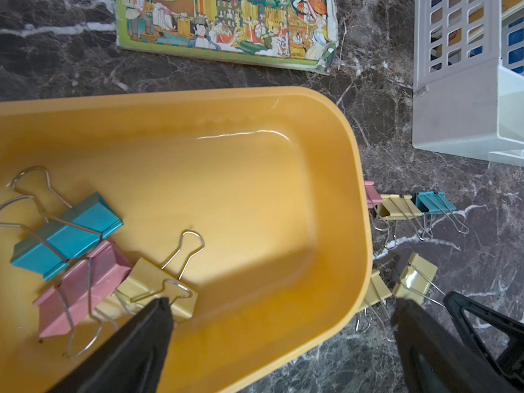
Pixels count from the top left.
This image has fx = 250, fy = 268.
(1) If something were placed exactly halfway between the yellow clip @ (412, 279) and the pink clip @ (111, 266), would it appear to the left of the yellow clip @ (412, 279)?
[1] no
[2] yes
Solution: [2] yes
(2) If the arm slides the yellow clip @ (412, 279) to the left in the image, does that move it away from or toward the picture book?
[1] toward
[2] away from
Solution: [1] toward
(3) Applying a synthetic depth-of-field filter focused right near the lens, which would lose less detail, the pink clip @ (111, 266) or the yellow clip @ (412, 279)?
[1] the pink clip
[2] the yellow clip
Solution: [1] the pink clip
(4) If the picture book were in the middle of the frame, which direction, left or right, would the camera turn to put the pink clip @ (111, 266) there instead?
[1] right
[2] left
Solution: [2] left
(5) Assuming identical actual sizes, which would cover fewer pixels: the yellow clip @ (412, 279) or the pink clip @ (111, 266)?
[1] the yellow clip
[2] the pink clip
Solution: [1] the yellow clip
